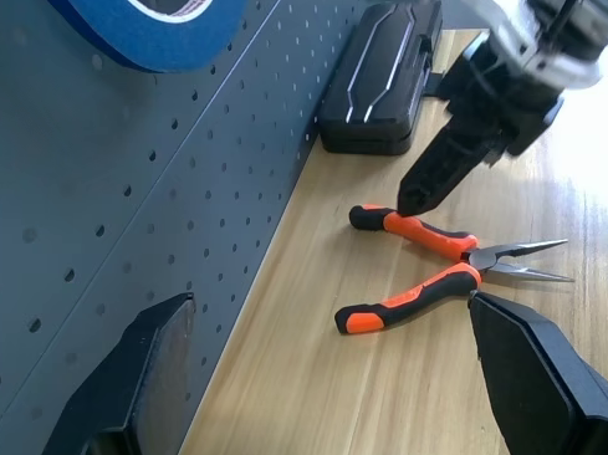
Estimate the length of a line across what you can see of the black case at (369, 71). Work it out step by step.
Actual span ~ 8.4 cm
Endpoints: (339, 64), (424, 86)
Apparent span = sqrt((424 - 339)**2 + (86 - 64)**2) = 88 px
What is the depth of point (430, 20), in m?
0.488
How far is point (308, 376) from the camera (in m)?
0.315
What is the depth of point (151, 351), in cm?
9.7
